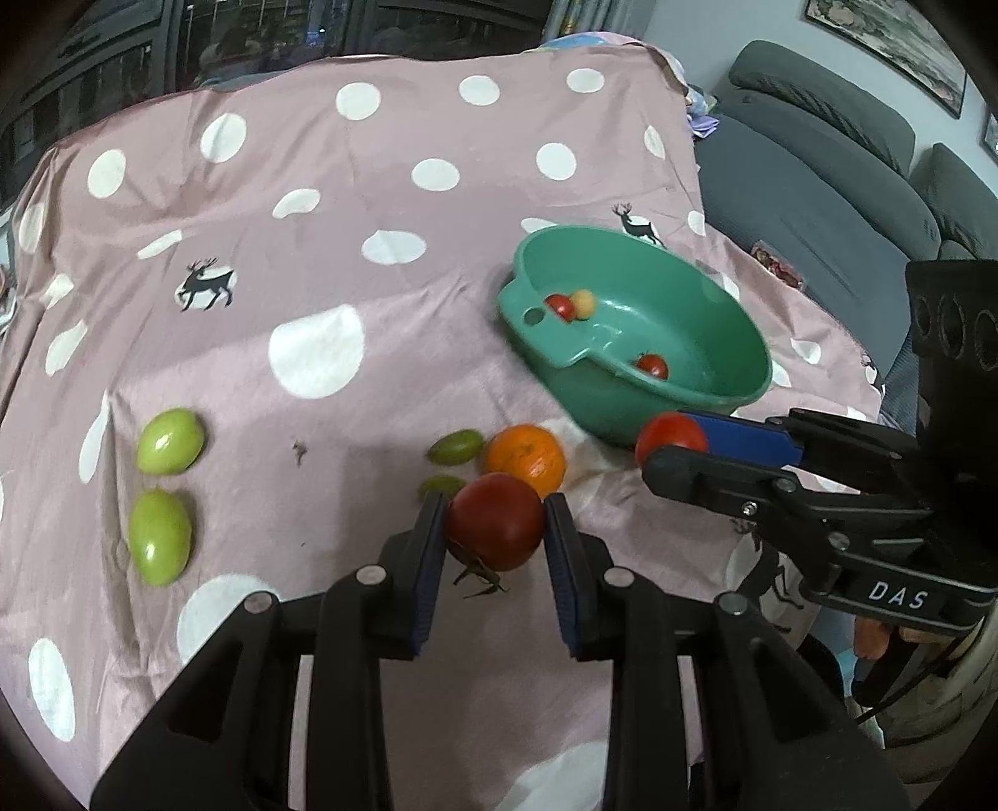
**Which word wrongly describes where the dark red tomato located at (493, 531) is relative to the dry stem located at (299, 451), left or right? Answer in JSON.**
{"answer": "left"}

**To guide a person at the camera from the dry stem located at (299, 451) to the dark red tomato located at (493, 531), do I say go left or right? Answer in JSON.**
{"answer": "right"}

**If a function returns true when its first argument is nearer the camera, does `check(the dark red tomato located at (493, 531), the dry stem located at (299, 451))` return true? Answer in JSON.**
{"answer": "yes"}

